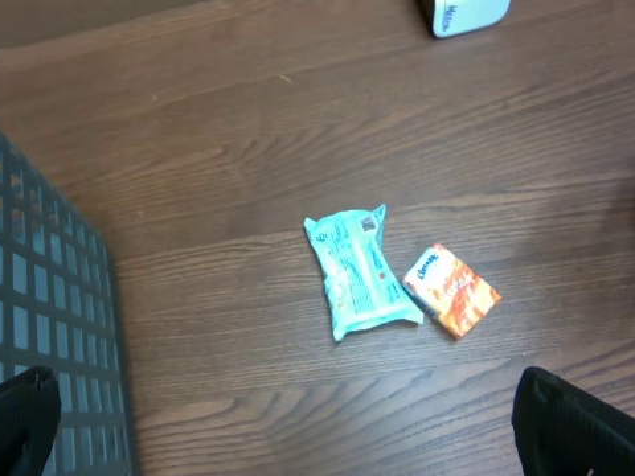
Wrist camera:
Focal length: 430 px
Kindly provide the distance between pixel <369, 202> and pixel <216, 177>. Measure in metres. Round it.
0.18
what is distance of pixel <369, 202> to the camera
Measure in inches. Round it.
18
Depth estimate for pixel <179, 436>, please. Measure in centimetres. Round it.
39
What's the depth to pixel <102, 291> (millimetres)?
382
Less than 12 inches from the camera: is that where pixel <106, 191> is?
No.
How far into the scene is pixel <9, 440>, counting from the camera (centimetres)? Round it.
7
